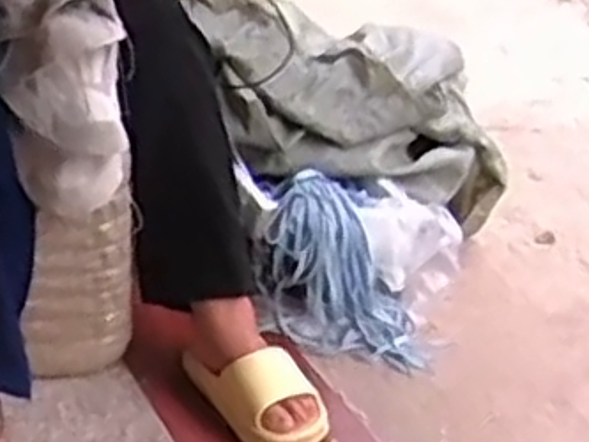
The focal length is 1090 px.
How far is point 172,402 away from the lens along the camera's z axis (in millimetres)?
1277

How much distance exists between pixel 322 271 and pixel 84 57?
0.417 m

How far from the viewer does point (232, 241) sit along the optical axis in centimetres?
129.1

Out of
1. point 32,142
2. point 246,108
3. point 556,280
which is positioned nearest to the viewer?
point 32,142

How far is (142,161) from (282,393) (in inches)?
12.11

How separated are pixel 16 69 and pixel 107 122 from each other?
0.387 feet

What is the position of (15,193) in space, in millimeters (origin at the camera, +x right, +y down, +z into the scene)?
(-295, -28, 1172)

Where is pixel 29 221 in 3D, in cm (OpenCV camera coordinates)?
(-28.3, 0.2, 118.5)

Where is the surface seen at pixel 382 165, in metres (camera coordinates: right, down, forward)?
(0.129, -0.080, 1.590)

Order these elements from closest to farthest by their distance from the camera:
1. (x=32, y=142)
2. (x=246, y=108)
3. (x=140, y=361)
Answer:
1. (x=32, y=142)
2. (x=140, y=361)
3. (x=246, y=108)

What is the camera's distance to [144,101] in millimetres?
1241

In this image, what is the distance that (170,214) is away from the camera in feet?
4.184

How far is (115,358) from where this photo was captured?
4.410 ft

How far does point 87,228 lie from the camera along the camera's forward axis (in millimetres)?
1216

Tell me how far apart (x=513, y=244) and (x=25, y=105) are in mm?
949

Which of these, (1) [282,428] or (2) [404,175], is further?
(2) [404,175]

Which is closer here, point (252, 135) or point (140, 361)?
point (140, 361)

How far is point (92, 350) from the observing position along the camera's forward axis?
1321mm

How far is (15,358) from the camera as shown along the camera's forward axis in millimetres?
1211

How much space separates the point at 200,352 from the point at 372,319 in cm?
26.0

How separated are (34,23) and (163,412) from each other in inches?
17.94

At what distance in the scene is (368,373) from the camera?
4.498 feet

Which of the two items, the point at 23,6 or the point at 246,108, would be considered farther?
the point at 246,108
